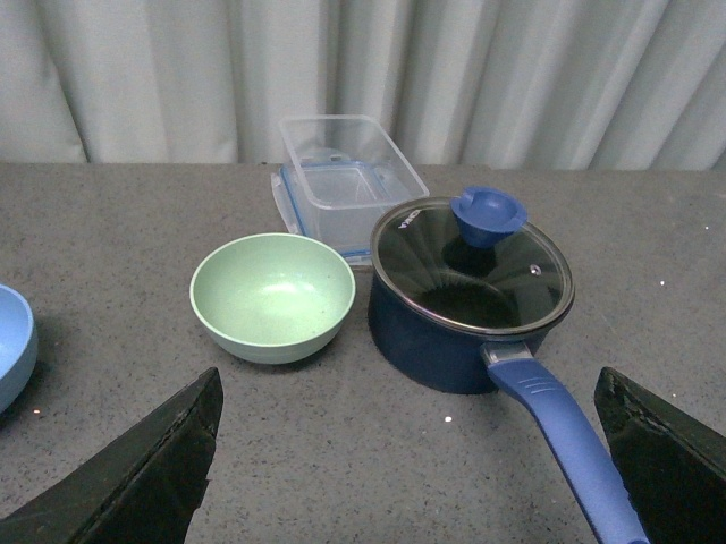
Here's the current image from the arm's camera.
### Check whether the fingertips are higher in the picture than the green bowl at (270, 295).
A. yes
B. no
B

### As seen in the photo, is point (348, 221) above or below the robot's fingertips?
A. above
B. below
A

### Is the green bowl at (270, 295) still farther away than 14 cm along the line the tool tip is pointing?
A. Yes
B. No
A

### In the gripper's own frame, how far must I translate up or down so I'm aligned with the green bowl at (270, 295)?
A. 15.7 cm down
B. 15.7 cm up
A

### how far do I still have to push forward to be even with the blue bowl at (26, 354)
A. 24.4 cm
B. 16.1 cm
B

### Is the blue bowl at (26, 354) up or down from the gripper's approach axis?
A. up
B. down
B

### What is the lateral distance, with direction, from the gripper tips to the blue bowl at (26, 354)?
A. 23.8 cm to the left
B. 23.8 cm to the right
A

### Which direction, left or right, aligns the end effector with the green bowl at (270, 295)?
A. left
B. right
A

